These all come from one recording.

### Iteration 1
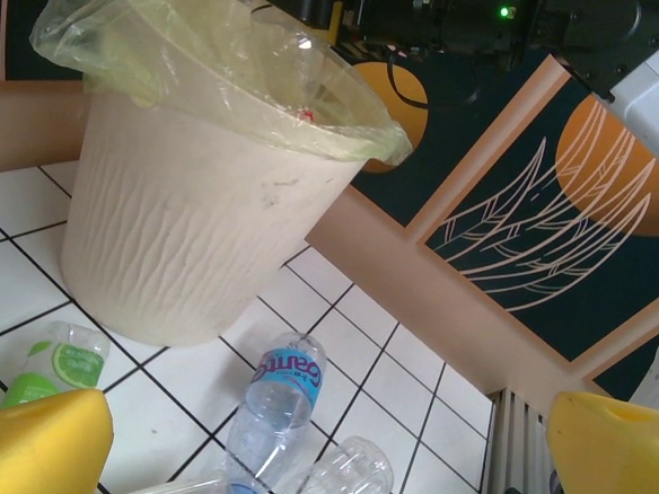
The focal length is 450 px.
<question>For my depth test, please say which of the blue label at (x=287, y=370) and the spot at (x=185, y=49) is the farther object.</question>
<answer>the blue label at (x=287, y=370)</answer>

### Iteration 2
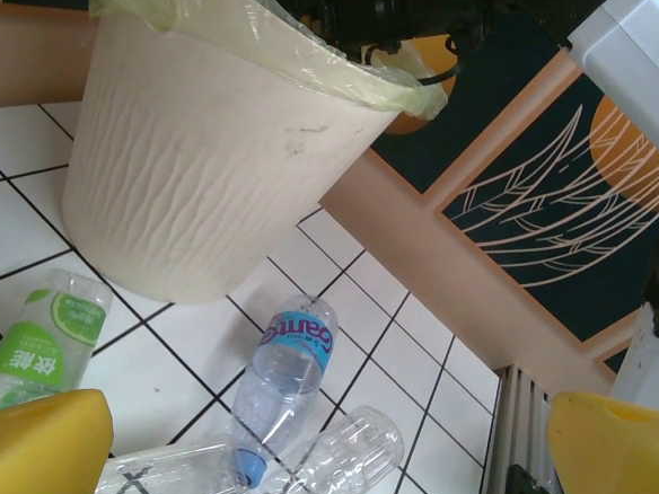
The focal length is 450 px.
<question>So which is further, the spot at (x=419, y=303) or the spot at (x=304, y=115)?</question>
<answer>the spot at (x=419, y=303)</answer>
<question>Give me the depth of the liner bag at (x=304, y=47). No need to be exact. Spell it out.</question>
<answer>twenty-six centimetres</answer>
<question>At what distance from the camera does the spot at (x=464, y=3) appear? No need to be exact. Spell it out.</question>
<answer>thirty centimetres</answer>
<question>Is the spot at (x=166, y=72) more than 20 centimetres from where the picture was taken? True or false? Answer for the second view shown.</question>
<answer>true</answer>

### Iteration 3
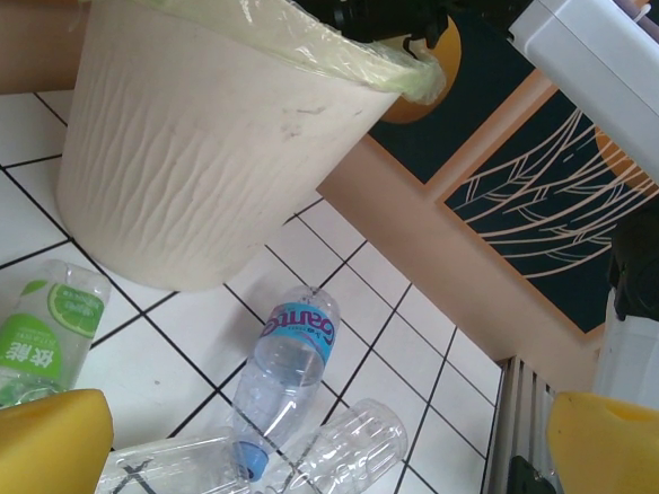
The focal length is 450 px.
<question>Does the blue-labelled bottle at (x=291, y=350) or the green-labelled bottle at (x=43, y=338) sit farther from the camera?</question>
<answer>the blue-labelled bottle</answer>
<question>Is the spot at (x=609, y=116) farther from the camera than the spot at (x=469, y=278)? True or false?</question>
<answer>false</answer>

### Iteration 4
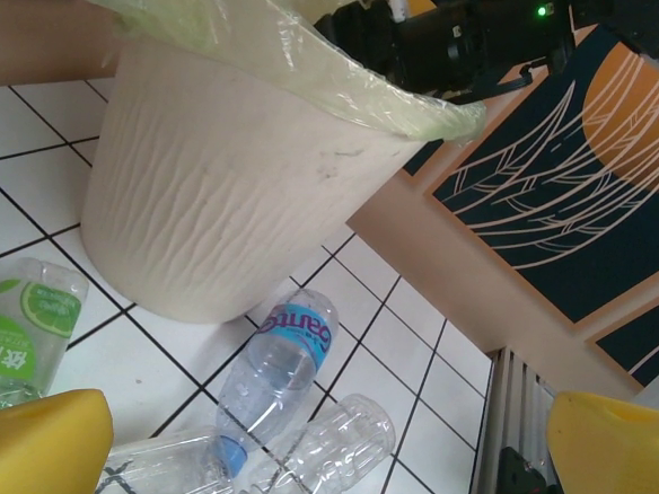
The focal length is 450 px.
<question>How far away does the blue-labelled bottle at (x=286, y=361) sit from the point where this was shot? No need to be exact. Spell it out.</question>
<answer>thirty-nine centimetres</answer>
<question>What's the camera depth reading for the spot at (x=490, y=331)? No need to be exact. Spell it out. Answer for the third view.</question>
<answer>seventy-eight centimetres</answer>
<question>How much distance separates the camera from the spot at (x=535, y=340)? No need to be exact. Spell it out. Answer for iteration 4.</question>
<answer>seventy-five centimetres</answer>

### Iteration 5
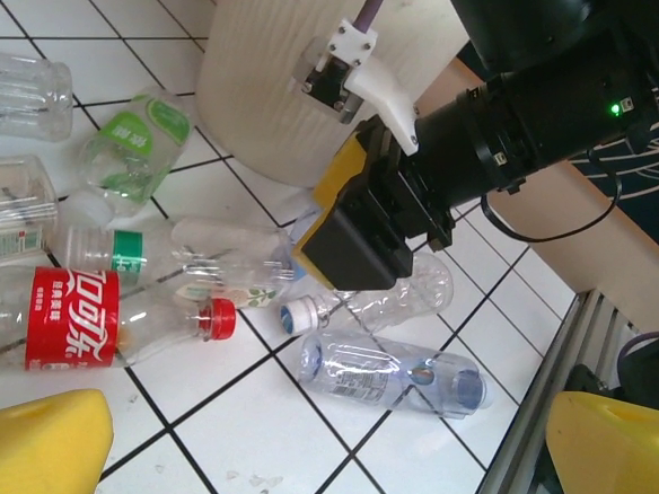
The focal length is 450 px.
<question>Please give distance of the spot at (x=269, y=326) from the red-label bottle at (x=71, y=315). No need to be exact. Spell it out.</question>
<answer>seventeen centimetres</answer>
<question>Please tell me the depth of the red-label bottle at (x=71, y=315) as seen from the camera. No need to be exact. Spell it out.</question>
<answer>twenty-five centimetres</answer>
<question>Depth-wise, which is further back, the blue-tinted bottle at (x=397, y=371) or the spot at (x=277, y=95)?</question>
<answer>the spot at (x=277, y=95)</answer>
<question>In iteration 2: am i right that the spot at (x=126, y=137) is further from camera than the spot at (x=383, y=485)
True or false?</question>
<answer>false</answer>
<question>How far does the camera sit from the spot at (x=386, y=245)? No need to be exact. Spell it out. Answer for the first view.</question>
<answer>seventy-nine centimetres</answer>
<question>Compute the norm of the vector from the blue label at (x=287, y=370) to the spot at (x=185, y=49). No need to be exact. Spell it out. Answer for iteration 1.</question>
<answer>thirty centimetres</answer>
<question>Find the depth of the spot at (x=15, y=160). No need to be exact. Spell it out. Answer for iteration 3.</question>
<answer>forty-four centimetres</answer>
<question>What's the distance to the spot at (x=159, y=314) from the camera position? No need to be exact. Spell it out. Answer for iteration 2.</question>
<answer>forty-three centimetres</answer>
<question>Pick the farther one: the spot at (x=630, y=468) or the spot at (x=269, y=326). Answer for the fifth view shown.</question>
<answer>the spot at (x=269, y=326)</answer>
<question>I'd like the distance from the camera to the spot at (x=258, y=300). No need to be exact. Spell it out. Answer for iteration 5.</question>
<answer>thirty-eight centimetres</answer>
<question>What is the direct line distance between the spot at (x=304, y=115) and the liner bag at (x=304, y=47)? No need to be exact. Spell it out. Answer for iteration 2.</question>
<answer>four centimetres</answer>
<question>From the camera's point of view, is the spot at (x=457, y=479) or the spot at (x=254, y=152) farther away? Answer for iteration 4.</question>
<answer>the spot at (x=457, y=479)</answer>
